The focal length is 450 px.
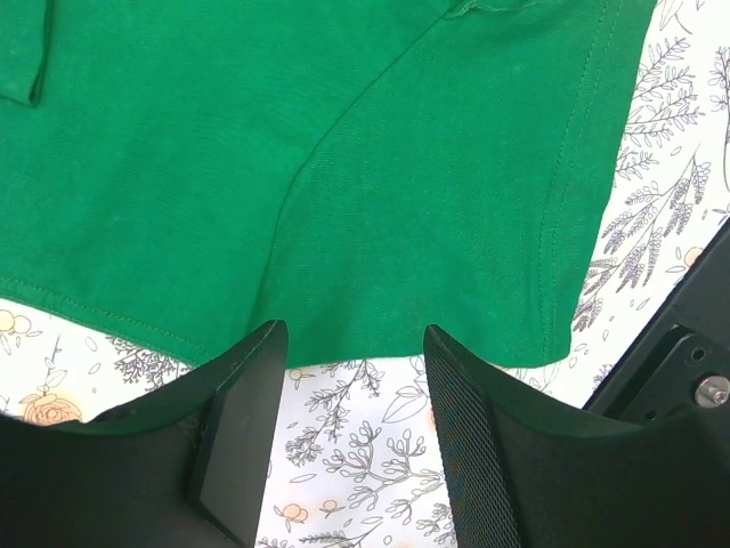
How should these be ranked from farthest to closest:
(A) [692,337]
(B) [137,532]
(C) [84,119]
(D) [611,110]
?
(A) [692,337]
(D) [611,110]
(C) [84,119]
(B) [137,532]

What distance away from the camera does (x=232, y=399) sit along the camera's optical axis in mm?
89

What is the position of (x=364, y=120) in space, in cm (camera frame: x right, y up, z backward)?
(0.4, 6.5, -18.5)

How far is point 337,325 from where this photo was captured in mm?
209

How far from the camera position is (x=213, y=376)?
0.315ft

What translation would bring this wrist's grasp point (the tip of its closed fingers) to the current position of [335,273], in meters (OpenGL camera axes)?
(-0.008, 0.020, -0.052)

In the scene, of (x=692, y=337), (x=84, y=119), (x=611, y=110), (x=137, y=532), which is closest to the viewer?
(x=137, y=532)

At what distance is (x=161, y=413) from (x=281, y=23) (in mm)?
156

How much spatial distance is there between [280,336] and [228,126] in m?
0.09

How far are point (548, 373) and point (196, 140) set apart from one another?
0.20 m

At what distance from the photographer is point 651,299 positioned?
0.22m

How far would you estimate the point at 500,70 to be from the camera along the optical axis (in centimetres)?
18.5

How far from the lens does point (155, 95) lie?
17.4 cm

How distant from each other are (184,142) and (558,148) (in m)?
0.16

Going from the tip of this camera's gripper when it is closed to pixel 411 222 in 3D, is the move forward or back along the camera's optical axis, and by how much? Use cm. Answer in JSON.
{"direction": "forward", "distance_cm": 4.9}

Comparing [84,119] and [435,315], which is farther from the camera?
[435,315]

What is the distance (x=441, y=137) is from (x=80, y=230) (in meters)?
0.16

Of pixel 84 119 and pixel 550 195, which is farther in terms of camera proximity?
pixel 550 195

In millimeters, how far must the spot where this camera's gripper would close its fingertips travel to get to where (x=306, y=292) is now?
58

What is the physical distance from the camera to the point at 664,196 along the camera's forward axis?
0.21 m

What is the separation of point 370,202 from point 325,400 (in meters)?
0.10

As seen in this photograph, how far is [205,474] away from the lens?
0.242ft

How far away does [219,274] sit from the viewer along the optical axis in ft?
0.64

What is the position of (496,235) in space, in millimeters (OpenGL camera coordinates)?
(64, 19, -204)

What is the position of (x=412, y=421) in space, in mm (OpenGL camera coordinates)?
(29, -74, -230)

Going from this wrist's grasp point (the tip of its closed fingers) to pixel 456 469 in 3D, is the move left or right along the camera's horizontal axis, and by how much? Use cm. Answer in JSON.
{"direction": "right", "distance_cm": 2.4}

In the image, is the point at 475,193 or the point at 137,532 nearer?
the point at 137,532
